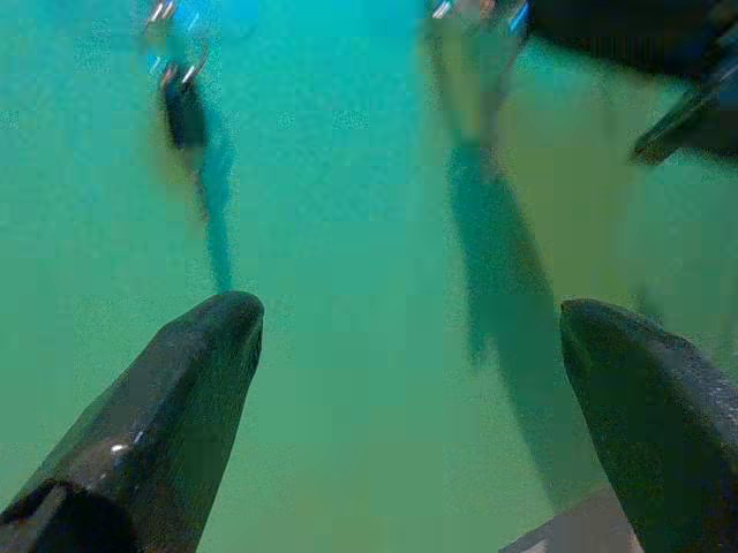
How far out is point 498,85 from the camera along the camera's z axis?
186 mm

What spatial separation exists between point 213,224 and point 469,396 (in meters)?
0.150

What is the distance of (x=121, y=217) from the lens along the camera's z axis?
14.2cm

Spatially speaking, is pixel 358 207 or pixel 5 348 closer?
pixel 5 348

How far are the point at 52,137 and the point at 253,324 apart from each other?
3.43 inches

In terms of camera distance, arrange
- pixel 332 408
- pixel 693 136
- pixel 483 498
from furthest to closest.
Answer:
1. pixel 483 498
2. pixel 332 408
3. pixel 693 136

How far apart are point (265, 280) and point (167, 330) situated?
0.297 ft

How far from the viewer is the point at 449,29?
0.555 ft

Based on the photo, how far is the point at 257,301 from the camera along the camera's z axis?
10.4 centimetres

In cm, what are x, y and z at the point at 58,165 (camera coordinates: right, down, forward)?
(-8.8, -3.1, 13.1)

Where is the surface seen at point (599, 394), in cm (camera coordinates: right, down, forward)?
(4.2, 2.2, 8.8)

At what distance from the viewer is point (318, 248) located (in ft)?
0.574

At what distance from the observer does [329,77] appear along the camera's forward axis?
157 millimetres

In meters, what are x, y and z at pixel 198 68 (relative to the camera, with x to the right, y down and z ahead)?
(-0.051, -0.061, 0.138)

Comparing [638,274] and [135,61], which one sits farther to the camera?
[638,274]

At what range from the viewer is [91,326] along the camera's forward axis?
147mm

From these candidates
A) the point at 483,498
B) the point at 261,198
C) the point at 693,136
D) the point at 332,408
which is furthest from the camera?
the point at 483,498

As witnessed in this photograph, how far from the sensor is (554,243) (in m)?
0.230

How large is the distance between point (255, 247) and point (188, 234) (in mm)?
23

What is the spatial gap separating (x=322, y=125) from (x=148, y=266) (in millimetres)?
74

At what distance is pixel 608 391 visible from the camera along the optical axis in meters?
0.085

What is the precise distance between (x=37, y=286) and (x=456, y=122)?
0.152 metres
